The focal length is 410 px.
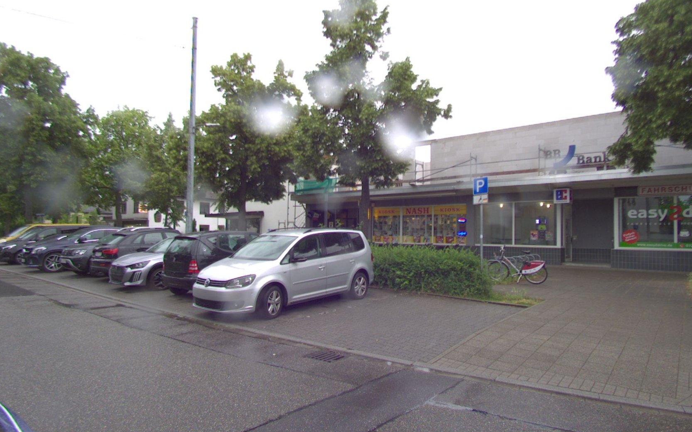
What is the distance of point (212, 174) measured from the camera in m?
20.7

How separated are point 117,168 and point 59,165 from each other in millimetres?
5573

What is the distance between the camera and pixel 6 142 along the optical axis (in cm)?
2803

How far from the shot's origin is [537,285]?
12.1 meters

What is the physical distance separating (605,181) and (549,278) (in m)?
5.77

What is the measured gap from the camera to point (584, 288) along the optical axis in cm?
1124

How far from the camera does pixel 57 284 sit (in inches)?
504

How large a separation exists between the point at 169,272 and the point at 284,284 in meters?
3.53

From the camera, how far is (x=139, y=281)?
35.3 ft

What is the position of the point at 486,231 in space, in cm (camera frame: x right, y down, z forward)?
(748, 84, 2210)

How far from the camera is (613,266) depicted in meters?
17.1

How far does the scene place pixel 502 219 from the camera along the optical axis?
20.3m

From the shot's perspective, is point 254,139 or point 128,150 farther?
point 128,150

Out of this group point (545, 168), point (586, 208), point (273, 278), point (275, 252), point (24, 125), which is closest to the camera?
point (273, 278)

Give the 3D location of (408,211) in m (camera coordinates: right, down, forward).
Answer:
(3.55, -0.26, 23.57)

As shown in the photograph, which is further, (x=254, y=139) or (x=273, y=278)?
(x=254, y=139)

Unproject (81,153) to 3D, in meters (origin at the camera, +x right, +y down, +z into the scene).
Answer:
(-18.52, -4.28, 29.09)

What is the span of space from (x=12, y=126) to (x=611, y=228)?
35317mm

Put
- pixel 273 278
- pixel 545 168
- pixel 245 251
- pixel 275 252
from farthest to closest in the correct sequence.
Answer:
pixel 545 168, pixel 275 252, pixel 245 251, pixel 273 278

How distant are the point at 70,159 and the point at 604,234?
121 ft

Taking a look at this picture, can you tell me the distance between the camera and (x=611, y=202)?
18.5 metres

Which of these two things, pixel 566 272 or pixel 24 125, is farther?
pixel 24 125

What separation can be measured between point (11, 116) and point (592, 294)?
32.7 meters
